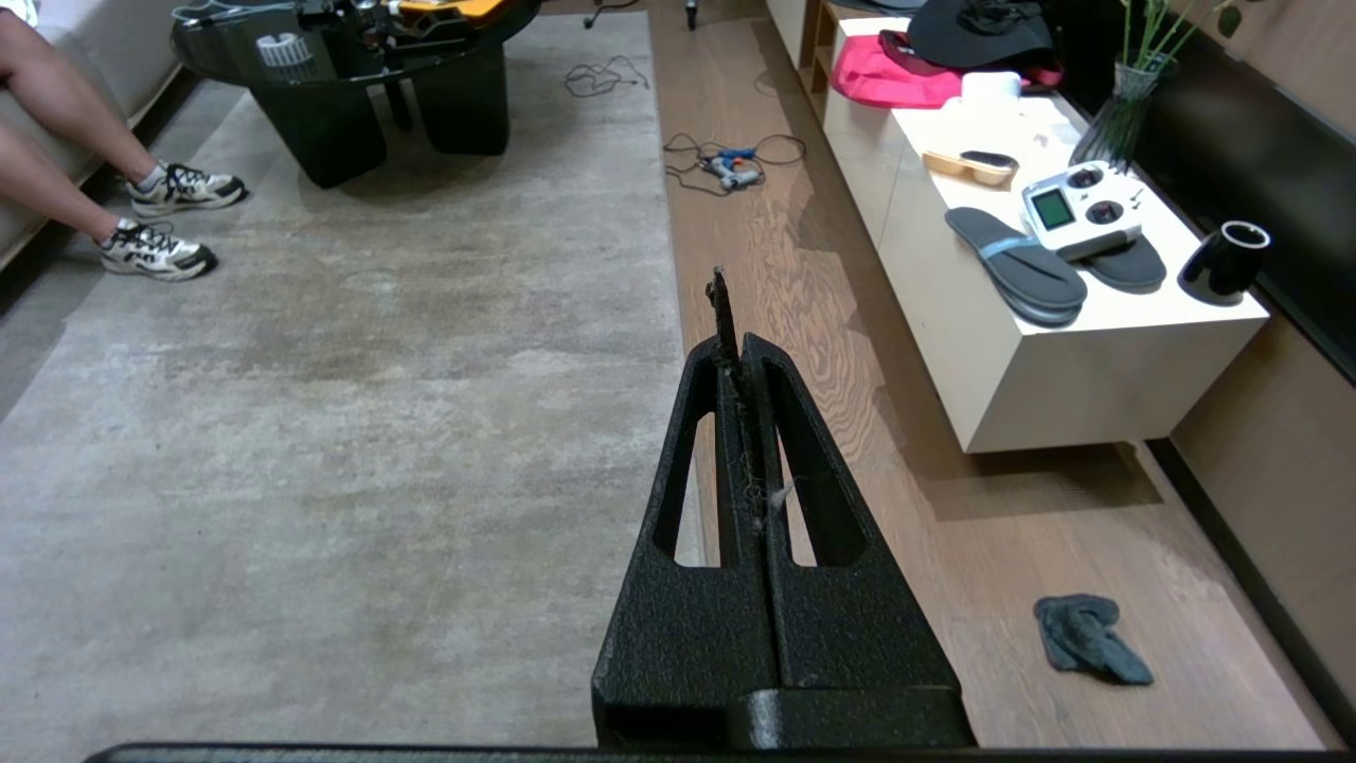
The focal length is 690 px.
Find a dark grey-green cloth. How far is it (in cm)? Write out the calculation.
Location: (1091, 636)
Endpoints: (1087, 673), (1104, 597)
Apparent size = sqrt((1104 - 1087)^2 + (673 - 597)^2) = 78 px
Physical size ≈ 12.1 cm
Depth = focal length * physical size / apparent size = 690 * 12.1 / 78 = 107.0 cm
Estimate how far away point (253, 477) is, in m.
1.317
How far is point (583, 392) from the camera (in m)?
1.445
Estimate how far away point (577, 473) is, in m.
1.313
